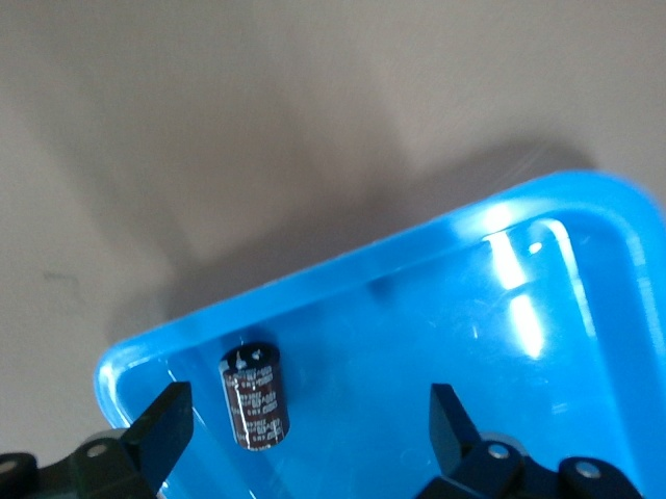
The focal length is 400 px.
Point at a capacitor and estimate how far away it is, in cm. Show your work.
Location: (251, 366)
Edges: (247, 344), (261, 449)
Size in pixels = sqrt((261 - 247)^2 + (449 - 344)^2) = 106 px
Physical size ≈ 5.4 cm
Distance from the camera = focal length * physical size / size in pixels = 400 * 5.4 / 106 = 20.4 cm
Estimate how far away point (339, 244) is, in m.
0.19
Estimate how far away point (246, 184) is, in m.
0.19
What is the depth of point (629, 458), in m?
0.21
